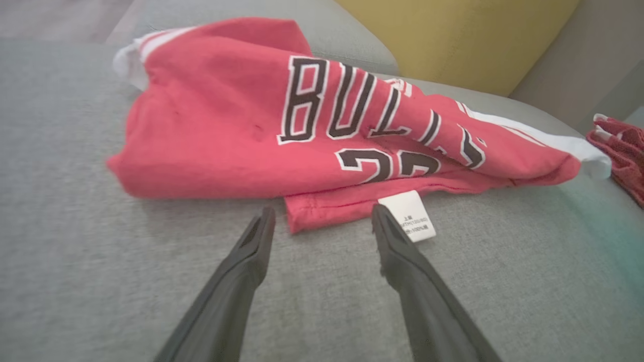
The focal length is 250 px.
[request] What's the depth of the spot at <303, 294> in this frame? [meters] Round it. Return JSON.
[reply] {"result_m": 0.12}
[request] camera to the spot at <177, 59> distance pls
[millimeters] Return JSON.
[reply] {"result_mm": 138}
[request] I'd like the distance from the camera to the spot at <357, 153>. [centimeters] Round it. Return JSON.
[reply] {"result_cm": 16}
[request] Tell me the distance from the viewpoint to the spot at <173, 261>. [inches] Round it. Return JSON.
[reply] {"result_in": 4}
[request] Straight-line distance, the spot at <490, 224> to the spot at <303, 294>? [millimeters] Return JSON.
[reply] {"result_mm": 159}
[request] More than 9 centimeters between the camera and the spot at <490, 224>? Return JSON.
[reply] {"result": true}
